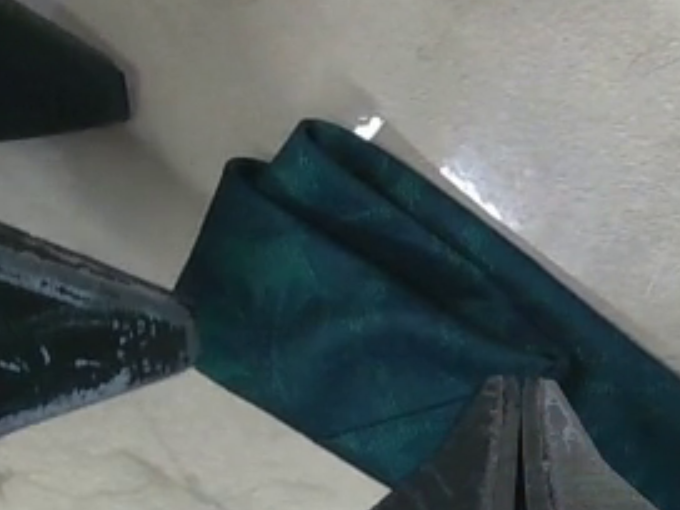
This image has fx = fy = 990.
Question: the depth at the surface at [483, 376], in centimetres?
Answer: 17.8 cm

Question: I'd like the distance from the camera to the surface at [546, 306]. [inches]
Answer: 7.1 in

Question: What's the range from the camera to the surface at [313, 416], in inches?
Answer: 7.6 in

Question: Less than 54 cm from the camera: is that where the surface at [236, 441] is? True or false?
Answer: True

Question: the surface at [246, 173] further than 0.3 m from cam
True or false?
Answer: False

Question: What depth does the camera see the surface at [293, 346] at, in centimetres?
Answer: 19.1 cm

